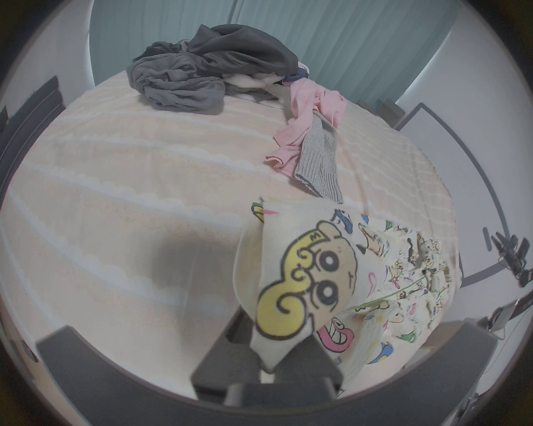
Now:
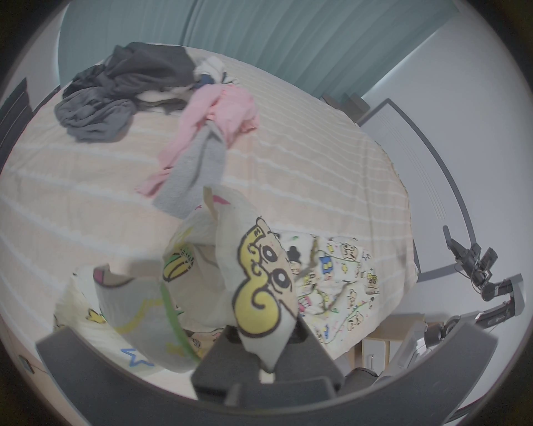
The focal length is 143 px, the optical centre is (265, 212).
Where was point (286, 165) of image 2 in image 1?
[369, 162]
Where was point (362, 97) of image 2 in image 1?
[396, 103]
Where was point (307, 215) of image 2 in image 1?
[395, 207]
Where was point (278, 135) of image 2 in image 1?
[351, 135]
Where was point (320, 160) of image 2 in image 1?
[386, 161]
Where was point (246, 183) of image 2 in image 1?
[352, 172]
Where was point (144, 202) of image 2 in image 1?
[274, 176]
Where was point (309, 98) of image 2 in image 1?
[352, 105]
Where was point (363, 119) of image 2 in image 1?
[400, 125]
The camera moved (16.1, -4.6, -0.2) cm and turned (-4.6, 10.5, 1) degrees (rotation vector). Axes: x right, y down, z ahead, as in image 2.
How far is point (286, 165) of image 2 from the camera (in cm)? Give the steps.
Match in image 1: (369, 162)
Lens distortion: too large to triangulate
Estimated depth ≈ 36.0 cm
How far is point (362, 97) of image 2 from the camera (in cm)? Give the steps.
Match in image 1: (396, 103)
Lens distortion: too large to triangulate
Estimated depth ≈ 109.9 cm
